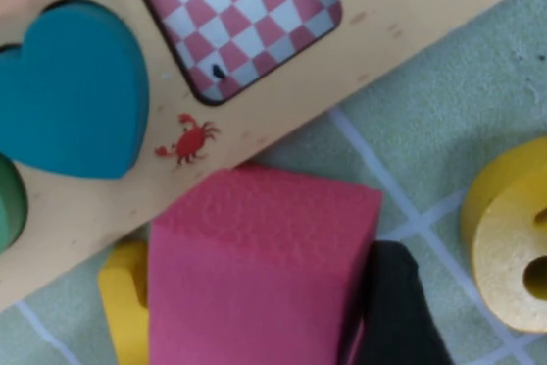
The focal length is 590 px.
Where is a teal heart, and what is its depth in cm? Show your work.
Location: (60, 100)
Endpoints: (7, 155), (139, 47)
Size in the image = √((139 − 7)² + (155 − 47)²) = 171 px
Physical size ≈ 3.6 cm
Depth = focal length × physical size / size in the image = 590 × 3.6 / 171 = 12.4 cm
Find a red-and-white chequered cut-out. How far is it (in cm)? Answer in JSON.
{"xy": [236, 3], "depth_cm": 11.7}
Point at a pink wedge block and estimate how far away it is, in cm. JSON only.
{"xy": [256, 267], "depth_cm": 9.4}
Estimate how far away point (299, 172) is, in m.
0.131
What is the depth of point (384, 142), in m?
0.126
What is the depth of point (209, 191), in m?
0.114
